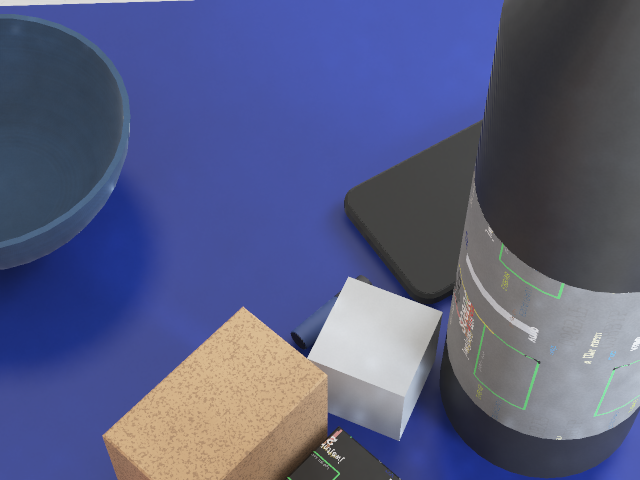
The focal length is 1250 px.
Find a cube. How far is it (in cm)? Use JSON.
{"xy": [376, 356], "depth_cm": 51.9}
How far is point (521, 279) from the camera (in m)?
0.42
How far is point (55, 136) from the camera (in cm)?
62.8
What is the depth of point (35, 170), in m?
0.62
